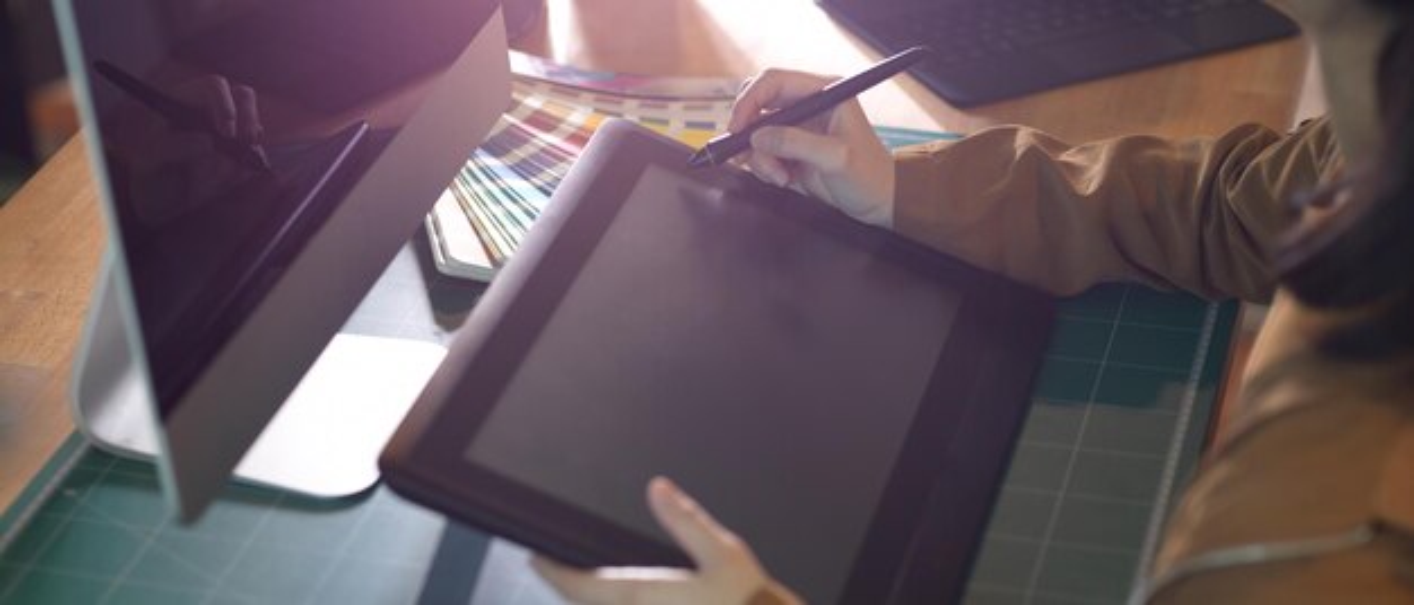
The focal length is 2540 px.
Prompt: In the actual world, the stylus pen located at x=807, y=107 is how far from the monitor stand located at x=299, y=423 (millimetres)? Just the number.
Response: 344

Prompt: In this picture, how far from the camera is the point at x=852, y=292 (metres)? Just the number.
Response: 1.37

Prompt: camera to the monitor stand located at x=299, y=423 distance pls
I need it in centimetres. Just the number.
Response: 145

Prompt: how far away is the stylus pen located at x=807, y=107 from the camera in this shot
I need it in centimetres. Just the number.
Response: 147

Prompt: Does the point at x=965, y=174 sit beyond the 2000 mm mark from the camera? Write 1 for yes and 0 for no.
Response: 0

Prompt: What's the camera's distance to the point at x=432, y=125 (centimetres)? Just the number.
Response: 142

